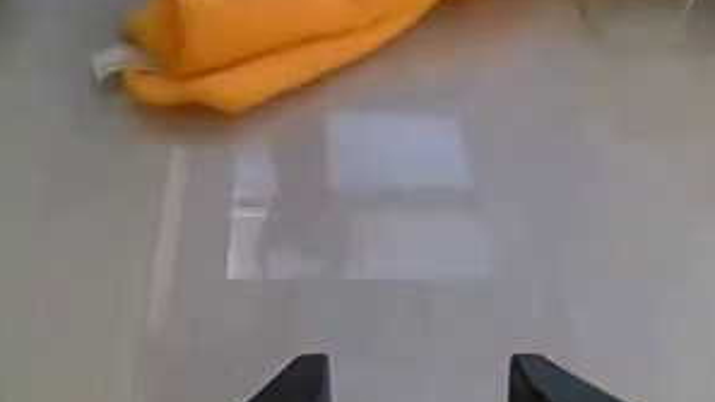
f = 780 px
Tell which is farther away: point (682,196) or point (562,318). Point (682,196).
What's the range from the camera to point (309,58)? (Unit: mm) Looks like 339 mm.
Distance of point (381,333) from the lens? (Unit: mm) It's roughly 250 mm from the lens.
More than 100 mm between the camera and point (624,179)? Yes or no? Yes
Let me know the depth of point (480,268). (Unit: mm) It's about 274 mm away.
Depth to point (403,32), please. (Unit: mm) 379 mm from the camera.
